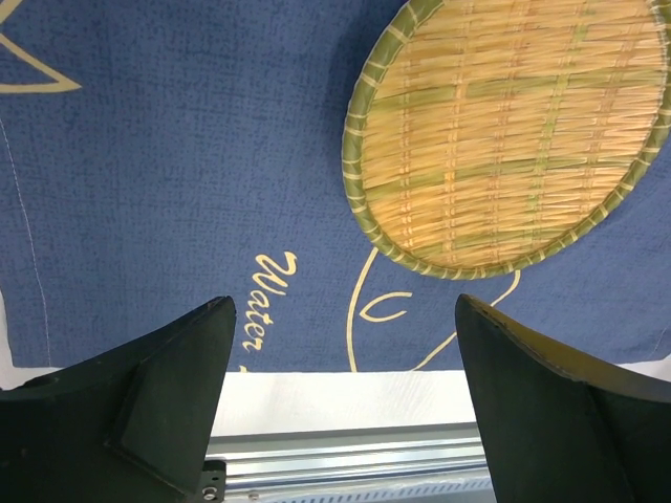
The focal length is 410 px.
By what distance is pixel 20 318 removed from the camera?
23.8 centimetres

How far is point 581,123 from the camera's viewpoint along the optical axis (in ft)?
0.72

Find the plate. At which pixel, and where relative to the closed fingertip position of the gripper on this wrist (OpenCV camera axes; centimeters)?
(514,126), offset (9.1, -8.6, 6.8)

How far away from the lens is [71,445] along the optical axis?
0.204 ft

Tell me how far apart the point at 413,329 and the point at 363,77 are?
0.645 ft

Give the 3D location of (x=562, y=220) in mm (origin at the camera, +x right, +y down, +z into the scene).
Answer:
(137, -20, 251)

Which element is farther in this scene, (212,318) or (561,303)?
(561,303)

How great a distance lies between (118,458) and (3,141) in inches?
6.88

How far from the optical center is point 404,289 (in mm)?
282

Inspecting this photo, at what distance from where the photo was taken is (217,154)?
0.20 meters

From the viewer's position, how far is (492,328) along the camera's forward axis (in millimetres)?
110

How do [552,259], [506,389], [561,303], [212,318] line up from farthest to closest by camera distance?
[561,303]
[552,259]
[212,318]
[506,389]

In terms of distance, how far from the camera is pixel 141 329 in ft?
0.86

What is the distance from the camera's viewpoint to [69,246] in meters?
0.22

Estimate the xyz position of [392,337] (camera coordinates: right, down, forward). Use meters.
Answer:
(0.039, 0.065, 0.312)

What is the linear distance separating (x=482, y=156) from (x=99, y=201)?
20.2 centimetres

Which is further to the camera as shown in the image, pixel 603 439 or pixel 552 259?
pixel 552 259

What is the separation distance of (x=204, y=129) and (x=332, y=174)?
0.07 meters
